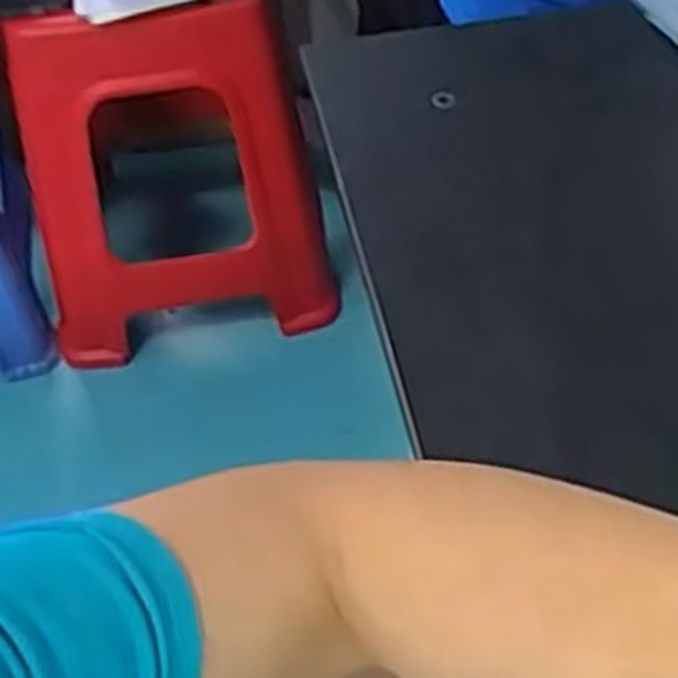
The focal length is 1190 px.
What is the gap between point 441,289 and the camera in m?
0.57

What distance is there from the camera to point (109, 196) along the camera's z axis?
168.8cm

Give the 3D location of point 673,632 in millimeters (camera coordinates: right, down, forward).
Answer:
(113, 99, 397)

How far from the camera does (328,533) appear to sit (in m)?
0.42

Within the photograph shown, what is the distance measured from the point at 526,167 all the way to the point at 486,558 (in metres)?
0.26

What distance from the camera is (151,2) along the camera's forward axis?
1.23 metres

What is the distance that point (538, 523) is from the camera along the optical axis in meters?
0.42

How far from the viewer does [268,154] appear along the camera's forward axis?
1.37 metres

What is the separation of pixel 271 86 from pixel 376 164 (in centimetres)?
73.9

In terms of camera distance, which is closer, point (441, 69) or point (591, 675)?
point (591, 675)

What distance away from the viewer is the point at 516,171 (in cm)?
60.5

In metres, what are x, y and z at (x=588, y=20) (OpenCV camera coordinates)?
(0.143, -0.183, 0.676)

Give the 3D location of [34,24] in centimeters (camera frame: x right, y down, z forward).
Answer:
(-30.1, -31.3, 120.9)

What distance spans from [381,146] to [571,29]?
0.452 ft

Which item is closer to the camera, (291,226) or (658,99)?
(658,99)

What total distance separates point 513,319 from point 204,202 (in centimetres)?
118.0

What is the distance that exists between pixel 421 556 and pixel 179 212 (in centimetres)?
132.2

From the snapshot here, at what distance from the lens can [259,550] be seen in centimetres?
41.9

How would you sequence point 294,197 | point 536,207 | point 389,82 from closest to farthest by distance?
1. point 536,207
2. point 389,82
3. point 294,197

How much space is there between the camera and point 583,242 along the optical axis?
57.9 centimetres

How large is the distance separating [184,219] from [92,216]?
1.027ft

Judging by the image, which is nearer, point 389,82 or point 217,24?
point 389,82

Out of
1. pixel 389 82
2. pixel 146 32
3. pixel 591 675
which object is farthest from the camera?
pixel 146 32
